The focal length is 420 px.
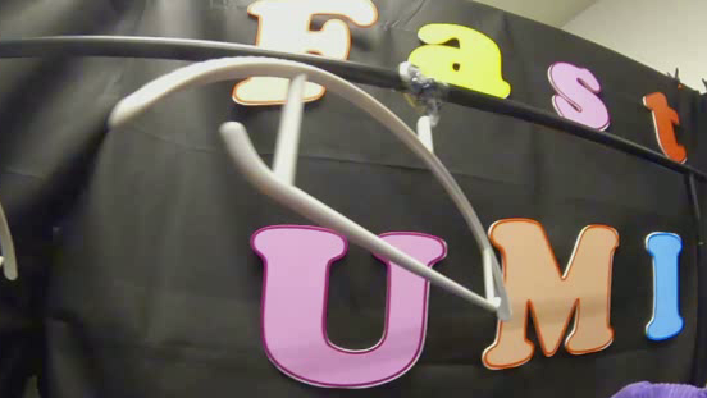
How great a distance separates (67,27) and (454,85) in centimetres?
57.5

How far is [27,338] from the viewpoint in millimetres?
417

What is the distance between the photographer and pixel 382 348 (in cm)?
57.5

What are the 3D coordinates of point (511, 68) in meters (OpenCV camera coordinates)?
(0.356, -0.347, 0.847)

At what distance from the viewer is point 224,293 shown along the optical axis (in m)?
0.56

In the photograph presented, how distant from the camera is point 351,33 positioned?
0.78 m

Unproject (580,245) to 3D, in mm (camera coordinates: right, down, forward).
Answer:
(422, 90, 673)

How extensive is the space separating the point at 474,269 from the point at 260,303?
345 mm

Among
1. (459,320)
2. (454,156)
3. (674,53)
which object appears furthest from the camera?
(674,53)

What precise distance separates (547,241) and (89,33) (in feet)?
2.91

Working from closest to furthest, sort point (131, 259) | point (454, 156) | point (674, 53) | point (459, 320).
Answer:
point (131, 259), point (459, 320), point (454, 156), point (674, 53)

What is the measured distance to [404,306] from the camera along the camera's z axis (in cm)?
59.8

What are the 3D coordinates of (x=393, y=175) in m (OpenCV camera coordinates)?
(0.066, -0.044, 0.672)

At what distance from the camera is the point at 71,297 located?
476mm

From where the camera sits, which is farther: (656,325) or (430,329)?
(656,325)

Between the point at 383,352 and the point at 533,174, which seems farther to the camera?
the point at 533,174

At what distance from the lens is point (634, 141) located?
861 mm

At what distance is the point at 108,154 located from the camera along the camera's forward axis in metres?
0.56

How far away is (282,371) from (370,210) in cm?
31.3

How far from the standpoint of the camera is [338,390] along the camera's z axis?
21.33 inches

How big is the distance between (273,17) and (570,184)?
70.8cm

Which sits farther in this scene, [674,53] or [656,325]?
[674,53]

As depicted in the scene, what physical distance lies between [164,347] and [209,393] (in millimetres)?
99
